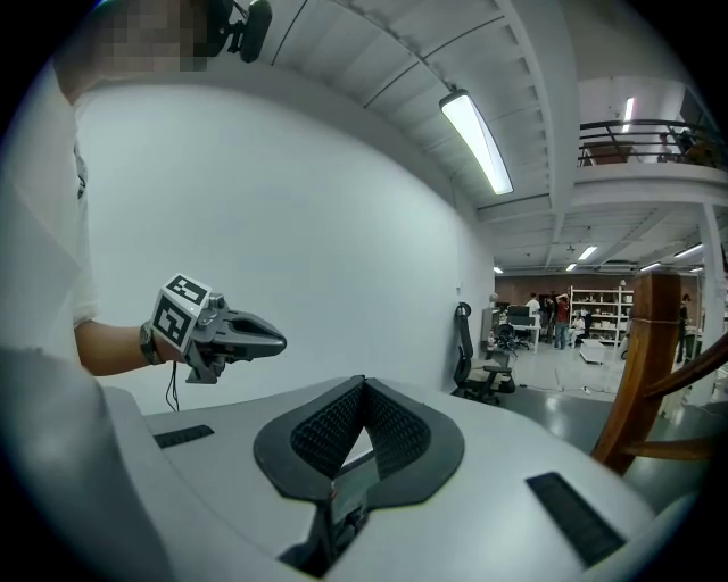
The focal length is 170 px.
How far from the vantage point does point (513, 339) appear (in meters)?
2.196

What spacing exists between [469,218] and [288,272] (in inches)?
89.96

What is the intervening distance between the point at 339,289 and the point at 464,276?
1.602 metres

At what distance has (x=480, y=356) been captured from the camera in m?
2.348

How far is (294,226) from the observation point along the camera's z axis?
666mm

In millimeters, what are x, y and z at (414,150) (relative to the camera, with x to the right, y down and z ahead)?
(424, -1242, 1218)

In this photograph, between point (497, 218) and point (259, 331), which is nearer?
point (259, 331)

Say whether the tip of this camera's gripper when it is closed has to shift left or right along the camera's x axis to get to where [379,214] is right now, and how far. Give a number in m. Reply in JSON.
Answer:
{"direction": "right", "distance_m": 0.086}

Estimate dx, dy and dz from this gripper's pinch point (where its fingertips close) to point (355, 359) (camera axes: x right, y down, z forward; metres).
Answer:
(-0.050, 0.309, 0.772)

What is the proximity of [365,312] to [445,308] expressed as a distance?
0.932 meters

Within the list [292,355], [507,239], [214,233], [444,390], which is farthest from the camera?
[507,239]

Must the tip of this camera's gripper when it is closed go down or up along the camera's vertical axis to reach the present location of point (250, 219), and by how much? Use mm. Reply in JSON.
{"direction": "up", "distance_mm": 331}

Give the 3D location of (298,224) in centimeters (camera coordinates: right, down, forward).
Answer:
(-28.9, -29.1, 67.8)

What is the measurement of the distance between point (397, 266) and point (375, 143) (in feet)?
2.832

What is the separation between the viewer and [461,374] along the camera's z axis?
1.391 m

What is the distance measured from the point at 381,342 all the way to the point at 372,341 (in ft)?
0.238

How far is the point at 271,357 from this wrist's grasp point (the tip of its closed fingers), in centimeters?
66.6

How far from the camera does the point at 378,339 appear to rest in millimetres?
975

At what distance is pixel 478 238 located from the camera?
2.190m

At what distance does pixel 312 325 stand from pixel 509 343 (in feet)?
9.102

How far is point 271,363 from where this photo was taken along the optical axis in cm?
61.4

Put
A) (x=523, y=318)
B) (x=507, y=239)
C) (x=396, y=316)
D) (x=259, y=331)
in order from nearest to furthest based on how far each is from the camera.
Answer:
1. (x=259, y=331)
2. (x=396, y=316)
3. (x=507, y=239)
4. (x=523, y=318)

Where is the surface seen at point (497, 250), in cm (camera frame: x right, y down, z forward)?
(337.9, -107.0, 370.8)

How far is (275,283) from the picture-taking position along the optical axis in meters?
0.631

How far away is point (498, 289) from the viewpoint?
5104 millimetres

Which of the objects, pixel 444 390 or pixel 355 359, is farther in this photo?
pixel 444 390

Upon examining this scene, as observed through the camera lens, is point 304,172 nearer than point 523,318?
Yes
